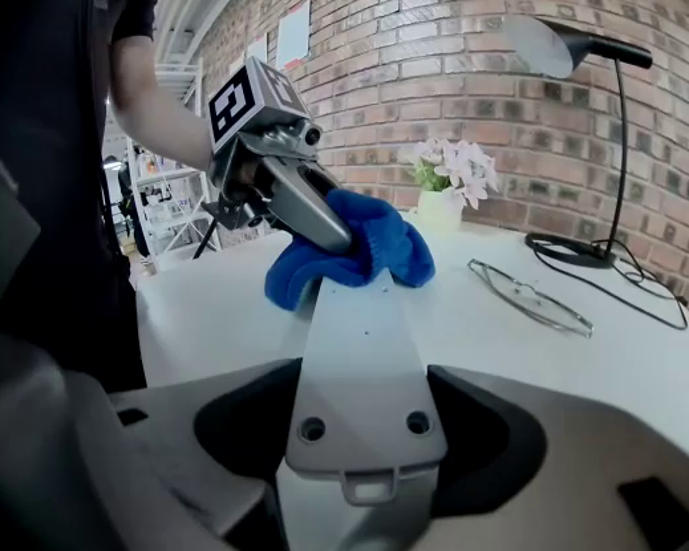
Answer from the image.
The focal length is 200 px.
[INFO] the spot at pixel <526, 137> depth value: 10.9 inches.
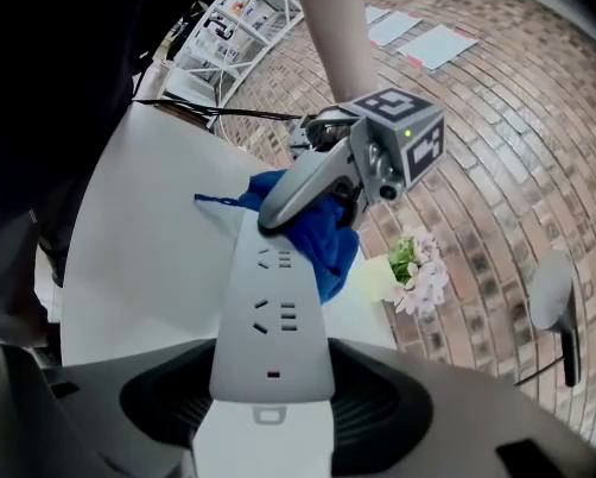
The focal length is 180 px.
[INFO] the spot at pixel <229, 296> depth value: 3.7 inches.
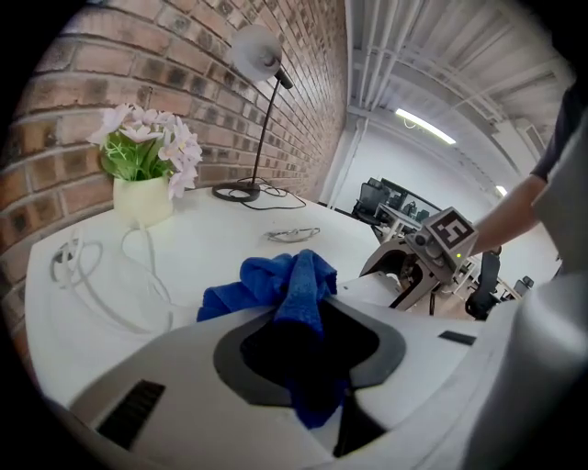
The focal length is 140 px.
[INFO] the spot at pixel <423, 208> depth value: 124.7 inches.
